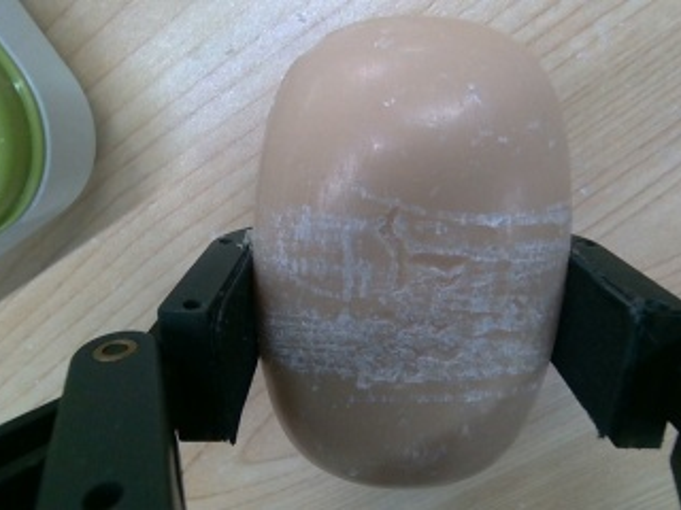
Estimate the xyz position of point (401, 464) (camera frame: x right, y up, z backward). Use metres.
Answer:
(0.010, -0.035, -0.076)

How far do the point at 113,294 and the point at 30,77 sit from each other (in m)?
0.060

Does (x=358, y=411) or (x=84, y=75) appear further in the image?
(x=84, y=75)

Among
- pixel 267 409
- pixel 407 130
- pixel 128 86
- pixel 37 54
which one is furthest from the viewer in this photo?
pixel 267 409

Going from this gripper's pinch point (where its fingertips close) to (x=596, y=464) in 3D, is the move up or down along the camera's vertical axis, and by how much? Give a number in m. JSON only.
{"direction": "down", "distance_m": 0.054}

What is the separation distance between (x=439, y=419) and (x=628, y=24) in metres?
0.099

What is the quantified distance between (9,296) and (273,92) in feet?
0.305

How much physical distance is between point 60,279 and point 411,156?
0.108 metres

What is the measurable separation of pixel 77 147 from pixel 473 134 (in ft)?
0.271

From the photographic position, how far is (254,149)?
115 mm

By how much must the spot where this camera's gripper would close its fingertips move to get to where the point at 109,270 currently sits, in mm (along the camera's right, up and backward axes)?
(-75, 3, -13)

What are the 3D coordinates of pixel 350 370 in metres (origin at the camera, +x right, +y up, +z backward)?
(0.002, -0.018, -0.073)

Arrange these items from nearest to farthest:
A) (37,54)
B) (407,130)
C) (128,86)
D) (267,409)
1. (407,130)
2. (37,54)
3. (128,86)
4. (267,409)

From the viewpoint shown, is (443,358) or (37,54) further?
(37,54)

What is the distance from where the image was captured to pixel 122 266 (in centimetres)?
12.5

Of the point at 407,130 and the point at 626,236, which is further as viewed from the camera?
the point at 626,236

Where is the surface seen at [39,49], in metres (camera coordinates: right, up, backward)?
(-0.061, 0.042, -0.095)

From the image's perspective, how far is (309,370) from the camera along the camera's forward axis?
0.247 ft

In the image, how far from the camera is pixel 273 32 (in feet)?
0.354

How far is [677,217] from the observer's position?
114 mm

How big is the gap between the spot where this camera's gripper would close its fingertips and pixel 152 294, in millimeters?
65

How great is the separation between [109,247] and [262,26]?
2.72 inches

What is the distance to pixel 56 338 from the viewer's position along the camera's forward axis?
0.132 meters

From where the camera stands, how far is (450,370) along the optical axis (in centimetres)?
7.2

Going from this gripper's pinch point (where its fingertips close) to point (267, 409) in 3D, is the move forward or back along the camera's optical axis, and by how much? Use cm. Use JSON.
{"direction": "forward", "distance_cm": 2.1}

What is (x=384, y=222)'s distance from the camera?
6.8cm

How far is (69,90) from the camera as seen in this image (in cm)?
9.8
